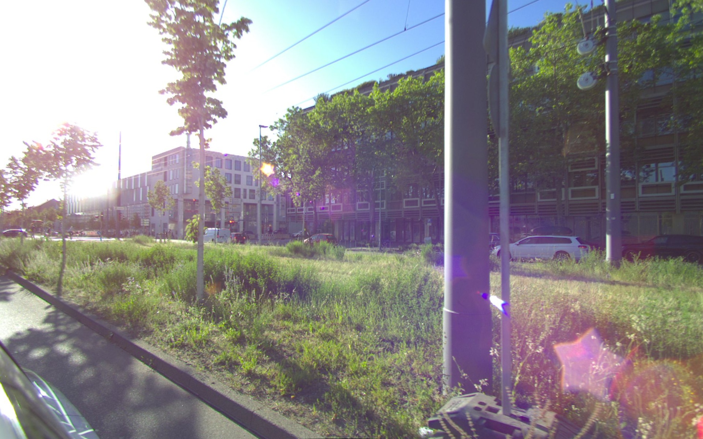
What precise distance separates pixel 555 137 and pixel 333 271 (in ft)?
87.2

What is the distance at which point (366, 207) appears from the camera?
49724mm

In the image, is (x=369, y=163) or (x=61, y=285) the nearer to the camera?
(x=61, y=285)

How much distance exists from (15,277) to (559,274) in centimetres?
1542

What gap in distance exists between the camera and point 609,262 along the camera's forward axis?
33.7 ft

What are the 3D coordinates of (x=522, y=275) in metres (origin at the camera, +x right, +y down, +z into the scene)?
(4.97, 1.57, 10.30)

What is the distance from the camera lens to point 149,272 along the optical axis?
9.56 m

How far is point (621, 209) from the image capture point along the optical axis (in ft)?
102

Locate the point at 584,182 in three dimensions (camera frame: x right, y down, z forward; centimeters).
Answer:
(2153, -312, 3300)

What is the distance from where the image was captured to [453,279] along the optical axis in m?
8.68

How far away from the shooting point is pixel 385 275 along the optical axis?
9.86 metres

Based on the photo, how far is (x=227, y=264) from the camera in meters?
7.87

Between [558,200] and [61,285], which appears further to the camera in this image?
[558,200]

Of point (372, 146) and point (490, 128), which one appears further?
point (372, 146)

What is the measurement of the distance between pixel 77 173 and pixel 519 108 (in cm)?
1523

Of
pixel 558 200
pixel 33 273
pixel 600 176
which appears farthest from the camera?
pixel 600 176

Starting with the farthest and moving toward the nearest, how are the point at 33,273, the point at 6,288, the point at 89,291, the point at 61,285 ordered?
1. the point at 33,273
2. the point at 6,288
3. the point at 61,285
4. the point at 89,291

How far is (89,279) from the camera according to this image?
8992 millimetres

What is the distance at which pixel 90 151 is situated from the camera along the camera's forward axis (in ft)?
43.7

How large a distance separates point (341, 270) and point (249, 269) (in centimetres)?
445

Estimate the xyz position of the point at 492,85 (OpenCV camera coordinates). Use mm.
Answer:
(786, -695, 1963)

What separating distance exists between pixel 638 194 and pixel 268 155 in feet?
122

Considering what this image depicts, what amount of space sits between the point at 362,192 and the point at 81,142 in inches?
1300
